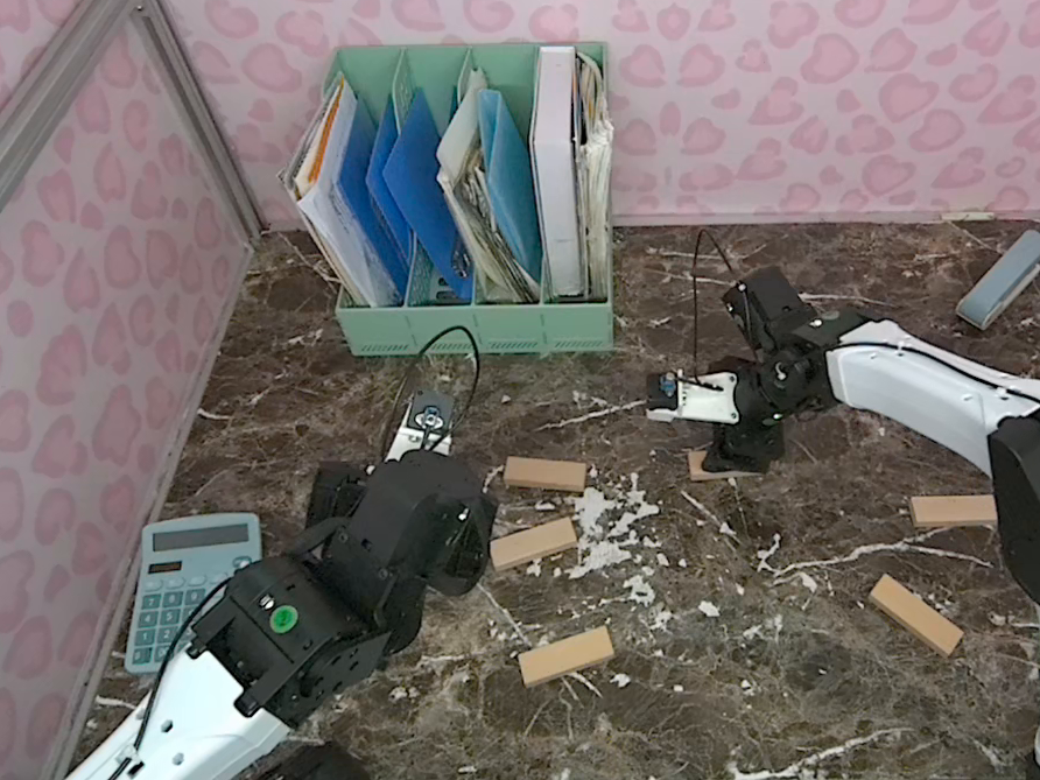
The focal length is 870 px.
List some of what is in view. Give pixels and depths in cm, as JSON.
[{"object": "wooden block", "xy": [554, 475], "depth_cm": 98.6}, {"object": "white folder in organizer", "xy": [556, 162], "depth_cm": 96.1}, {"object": "wooden block", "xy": [591, 648], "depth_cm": 85.8}, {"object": "blue folders in organizer", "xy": [400, 196], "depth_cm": 100.8}, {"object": "green file organizer", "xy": [447, 198], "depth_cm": 97.3}]
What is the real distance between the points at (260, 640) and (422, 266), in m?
0.650
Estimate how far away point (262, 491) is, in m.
0.978
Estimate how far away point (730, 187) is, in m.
1.235
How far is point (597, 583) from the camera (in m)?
0.906
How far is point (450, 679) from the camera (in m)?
0.846
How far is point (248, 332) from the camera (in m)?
1.125
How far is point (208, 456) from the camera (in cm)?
100.9
